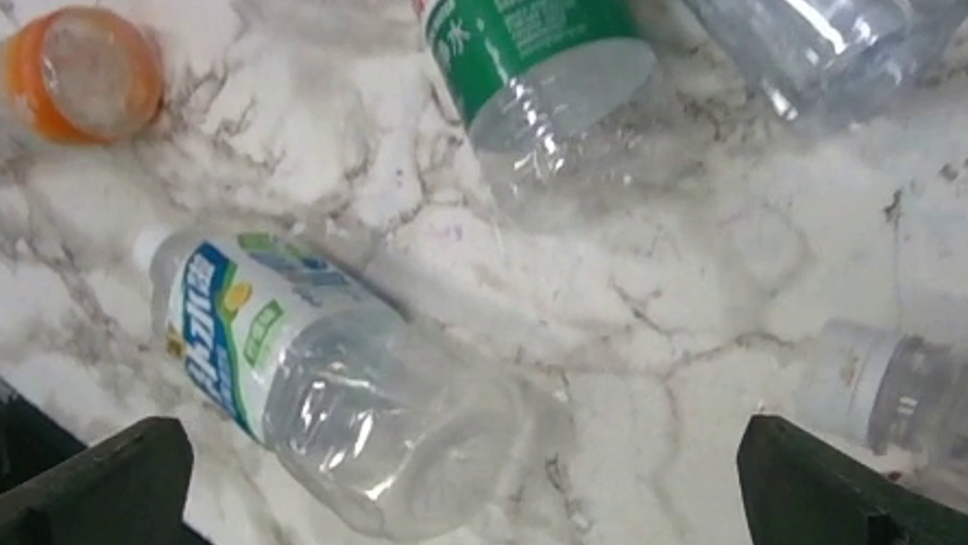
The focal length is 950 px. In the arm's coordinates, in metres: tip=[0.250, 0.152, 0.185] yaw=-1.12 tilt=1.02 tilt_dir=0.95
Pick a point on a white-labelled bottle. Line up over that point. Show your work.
White-labelled bottle: pixel (395, 421)
Spot straight below the gripper: (826, 360)
Offset right in the picture ≈ -0.123 m
Offset up in the picture ≈ -0.022 m
Picture right, in the arm's axes = (cos(yaw), sin(yaw)) = (cos(-1.12), sin(-1.12)) = (0.436, -0.900)
Picture up, in the arm's axes = (-sin(yaw), cos(yaw)) = (0.900, 0.436)
Move = offset right · picture right + offset up · picture up = -0.123 · (0.436, -0.900) + (-0.022) · (0.900, 0.436) = (-0.073, 0.101) m
Goal = tip + move = (0.250, 0.152) + (-0.073, 0.101) = (0.177, 0.253) m
Length of the move = √((-0.073)² + 0.101²) = 0.125 m
Lined up before moving (within 0.02 m)? 0.125 ≥ 0.02, so no
